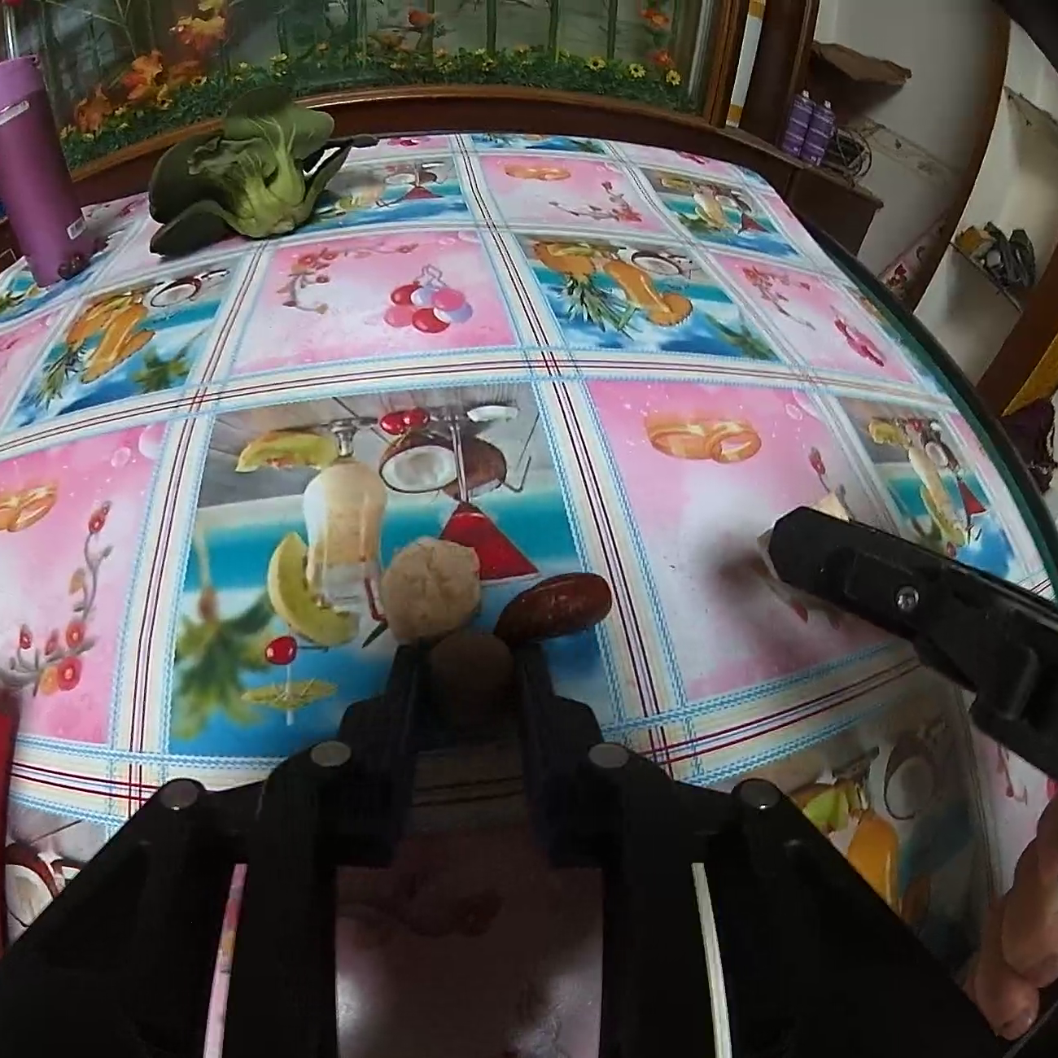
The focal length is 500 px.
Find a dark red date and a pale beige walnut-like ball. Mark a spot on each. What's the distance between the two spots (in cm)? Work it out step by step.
Dark red date: at (554, 607), depth ≈ 11.3 cm
Pale beige walnut-like ball: at (432, 592), depth ≈ 11.8 cm
Difference in the image plane ≈ 2.8 cm
Depth difference = 11.8 - 11.3 = 0.5 cm
Straight-line distance = sqrt(difference in the image plane^2 + depth difference^2) = sqrt(2.8^2 + 0.5^2) = 2.8 cm
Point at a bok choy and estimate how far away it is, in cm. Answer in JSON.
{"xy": [251, 176], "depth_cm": 21.2}
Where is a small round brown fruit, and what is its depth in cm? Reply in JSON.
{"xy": [471, 672], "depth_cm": 10.4}
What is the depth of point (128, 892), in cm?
4.3
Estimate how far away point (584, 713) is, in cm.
8.9
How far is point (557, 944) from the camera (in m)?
0.086
